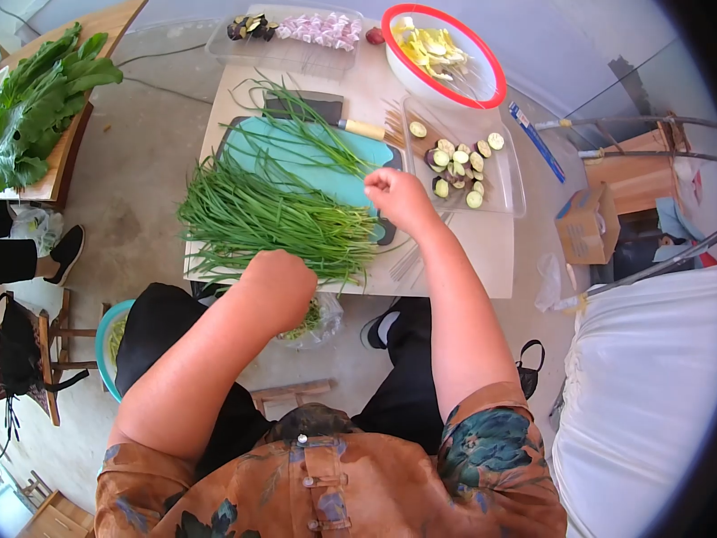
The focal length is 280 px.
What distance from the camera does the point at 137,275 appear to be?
2.141ft

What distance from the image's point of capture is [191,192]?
17.62 inches

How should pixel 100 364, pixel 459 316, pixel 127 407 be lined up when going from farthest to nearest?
pixel 100 364 → pixel 459 316 → pixel 127 407

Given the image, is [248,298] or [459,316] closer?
[248,298]

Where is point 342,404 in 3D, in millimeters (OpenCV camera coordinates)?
(-41, 446, 834)

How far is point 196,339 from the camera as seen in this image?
0.22 metres

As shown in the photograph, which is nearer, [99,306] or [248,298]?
[248,298]

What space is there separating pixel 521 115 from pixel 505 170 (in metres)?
0.78

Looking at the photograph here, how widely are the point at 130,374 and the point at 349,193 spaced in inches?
19.23

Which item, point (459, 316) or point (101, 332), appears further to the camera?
point (101, 332)

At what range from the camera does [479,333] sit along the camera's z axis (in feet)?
1.01

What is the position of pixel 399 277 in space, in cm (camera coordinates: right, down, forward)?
(8.7, 1.7, 57.7)

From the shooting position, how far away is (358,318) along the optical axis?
84.4 cm

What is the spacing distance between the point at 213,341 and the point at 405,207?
0.938 ft

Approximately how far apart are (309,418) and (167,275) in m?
0.59

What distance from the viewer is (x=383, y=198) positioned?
38.9cm

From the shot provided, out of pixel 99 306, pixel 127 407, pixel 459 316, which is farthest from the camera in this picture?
pixel 99 306

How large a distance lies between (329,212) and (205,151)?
0.29 m

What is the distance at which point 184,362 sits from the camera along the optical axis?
21.1 cm

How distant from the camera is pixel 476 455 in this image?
0.696ft

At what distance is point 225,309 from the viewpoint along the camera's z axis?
0.776 ft

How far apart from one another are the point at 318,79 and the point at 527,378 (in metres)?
0.89

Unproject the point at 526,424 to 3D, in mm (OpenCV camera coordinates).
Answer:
(181, 161, 215)
